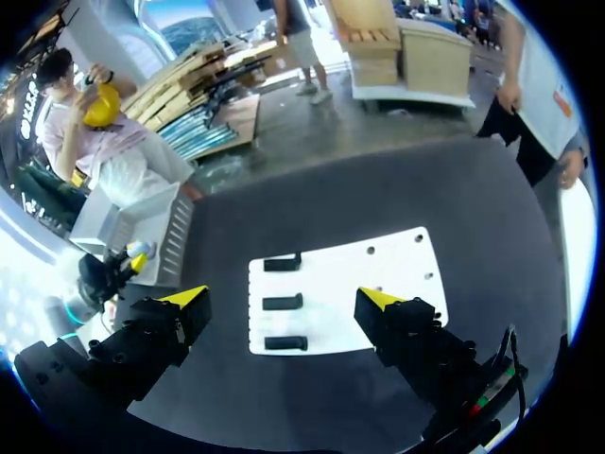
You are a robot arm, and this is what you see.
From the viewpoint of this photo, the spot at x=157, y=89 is 1.097 metres away.
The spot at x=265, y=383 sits 0.230 metres from the camera.
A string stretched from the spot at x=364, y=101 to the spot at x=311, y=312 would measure 1.794 metres.
